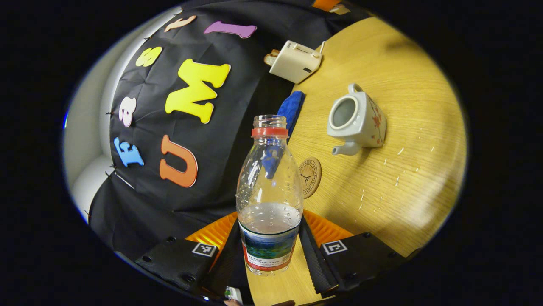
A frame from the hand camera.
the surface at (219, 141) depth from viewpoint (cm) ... 59.9
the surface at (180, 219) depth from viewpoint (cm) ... 61.7
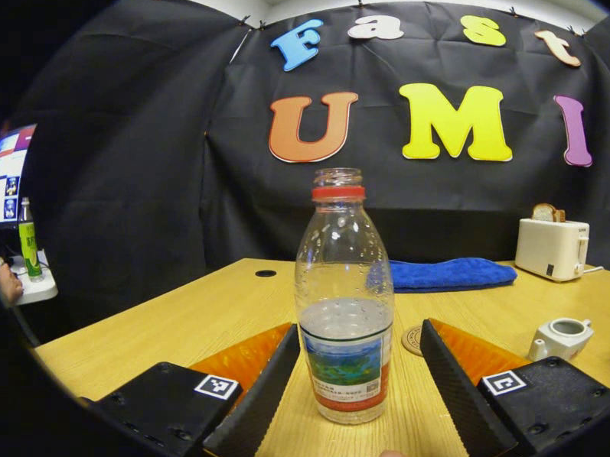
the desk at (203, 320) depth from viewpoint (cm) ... 32.6
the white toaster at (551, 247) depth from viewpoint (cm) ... 32.8
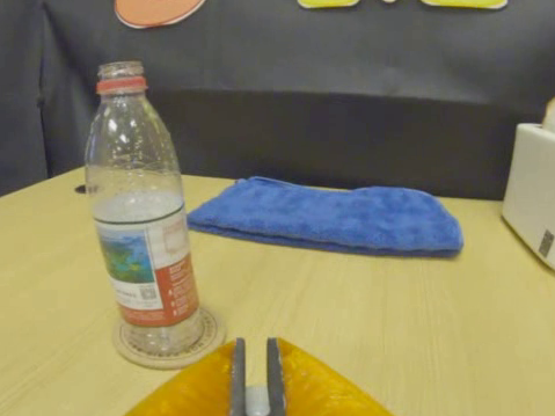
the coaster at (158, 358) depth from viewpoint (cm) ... 24.9
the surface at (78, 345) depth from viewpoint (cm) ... 25.6
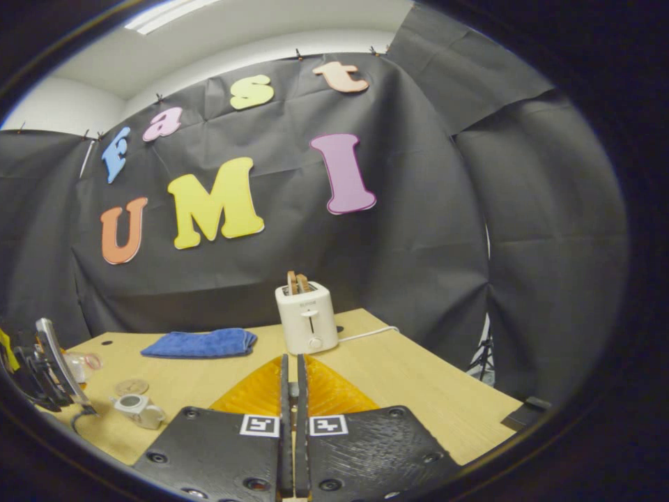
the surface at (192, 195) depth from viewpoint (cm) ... 74.0
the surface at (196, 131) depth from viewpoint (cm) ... 75.9
